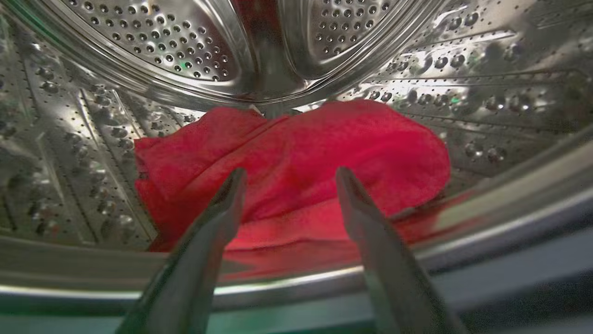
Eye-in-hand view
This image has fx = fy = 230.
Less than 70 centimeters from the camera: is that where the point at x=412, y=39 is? yep
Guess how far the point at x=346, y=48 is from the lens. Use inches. about 12.9 inches
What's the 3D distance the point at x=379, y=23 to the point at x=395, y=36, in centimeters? about 2.8 centimeters
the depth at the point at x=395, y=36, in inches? about 11.8 inches
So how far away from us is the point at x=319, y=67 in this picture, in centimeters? about 34.6 centimeters
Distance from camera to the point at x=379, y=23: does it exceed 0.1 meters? yep
